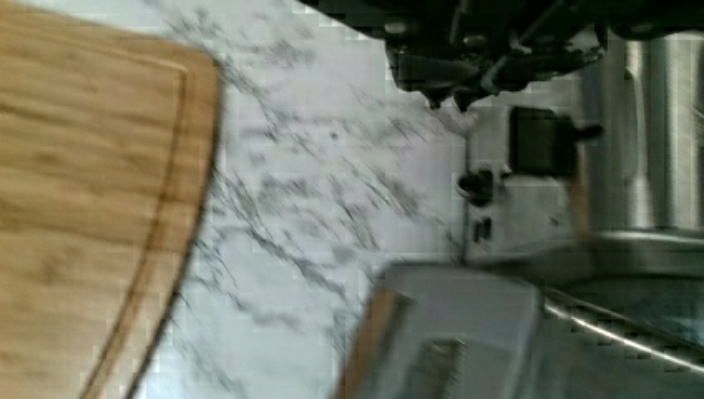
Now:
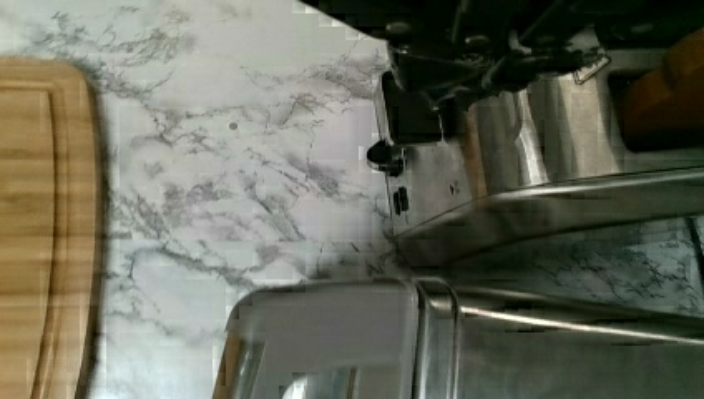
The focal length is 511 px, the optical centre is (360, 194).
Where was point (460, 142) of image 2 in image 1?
[567, 182]
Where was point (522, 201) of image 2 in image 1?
[622, 242]
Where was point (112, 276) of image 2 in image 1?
[200, 245]
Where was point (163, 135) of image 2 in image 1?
[271, 131]
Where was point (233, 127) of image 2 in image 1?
[333, 136]
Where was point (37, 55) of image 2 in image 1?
[178, 42]
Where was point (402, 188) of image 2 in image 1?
[487, 218]
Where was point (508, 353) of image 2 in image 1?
[611, 365]
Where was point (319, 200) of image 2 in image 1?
[398, 216]
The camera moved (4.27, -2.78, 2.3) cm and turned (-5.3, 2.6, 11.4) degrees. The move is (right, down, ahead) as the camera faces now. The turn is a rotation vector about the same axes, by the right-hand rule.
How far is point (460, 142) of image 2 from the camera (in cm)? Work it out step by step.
Same point in image 1: (567, 182)
Lens distortion: small
Without the rotation = (567, 182) rotated by (5.3, -2.6, -11.4) degrees = (531, 97)
Parallax in x = 531 − 460 = 71 px
Pixels from centre = 531 − 360 = 171 px
Depth = (focal length × move right − pixels from centre × move ahead) / parallax = (511 × 4.27 − 171 × 2.3) / 71 = (2181.97 − 393.3) / 71 = 1788.67 / 71 = 25.2 cm
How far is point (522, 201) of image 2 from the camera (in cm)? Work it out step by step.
Same point in image 1: (622, 242)
Lens distortion: small
Without the rotation = (622, 242) rotated by (5.3, -2.6, -11.4) degrees = (593, 145)
Parallax in x = 593 − 522 = 71 px
Pixels from centre = 593 − 360 = 233 px
Depth = (focal length × move right − pixels from centre × move ahead) / parallax = (511 × 4.27 − 233 × 2.3) / 71 = (2181.97 − 535.9) / 71 = 1646.07 / 71 = 23.2 cm
